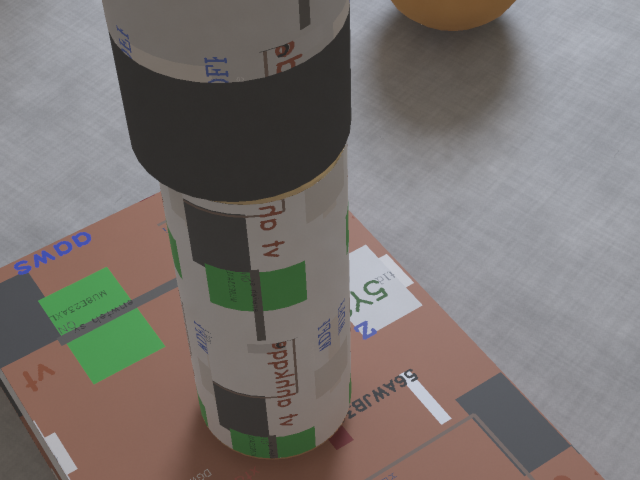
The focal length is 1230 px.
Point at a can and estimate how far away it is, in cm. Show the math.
Position in the image: (268, 312)
Opposite edges: (185, 324), (349, 294)
Apparent span = sqrt((349 - 185)**2 + (324 - 294)**2) = 167 px
Real span ~ 5.1 cm
Depth = focal length * real span / apparent span = 1230 * 5.1 / 167 = 37.6 cm
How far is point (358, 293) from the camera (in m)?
0.464
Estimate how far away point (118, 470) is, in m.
0.416
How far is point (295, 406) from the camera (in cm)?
39.1
